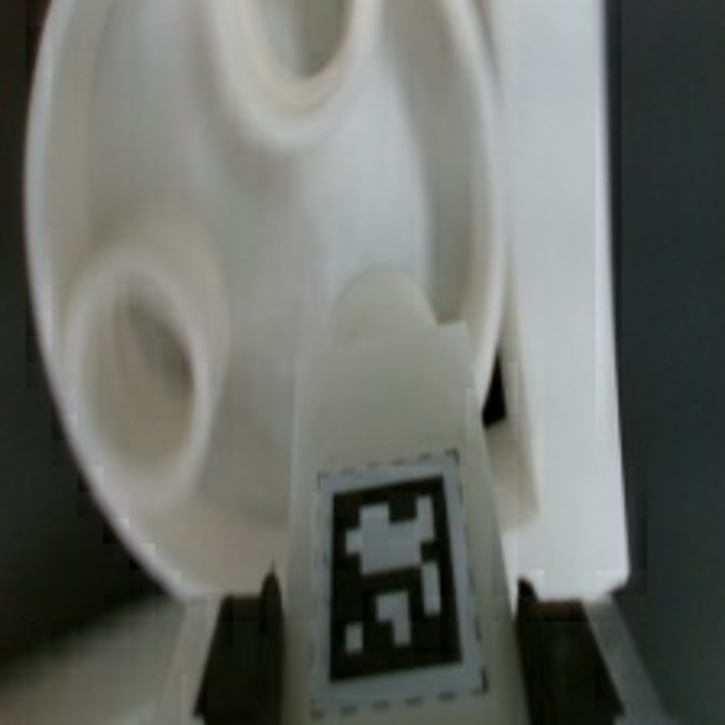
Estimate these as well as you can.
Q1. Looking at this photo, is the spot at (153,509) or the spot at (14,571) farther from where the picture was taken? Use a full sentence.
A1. Comparing the spot at (14,571) and the spot at (153,509), the more distant object is the spot at (14,571).

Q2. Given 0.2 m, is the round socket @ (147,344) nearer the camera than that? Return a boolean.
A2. True

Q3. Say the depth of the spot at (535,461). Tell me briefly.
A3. The spot at (535,461) is at a depth of 0.122 m.

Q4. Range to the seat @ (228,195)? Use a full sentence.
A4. The seat @ (228,195) has a depth from the camera of 0.126 m.

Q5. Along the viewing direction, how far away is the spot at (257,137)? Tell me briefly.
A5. The spot at (257,137) sits 0.123 m from the camera.

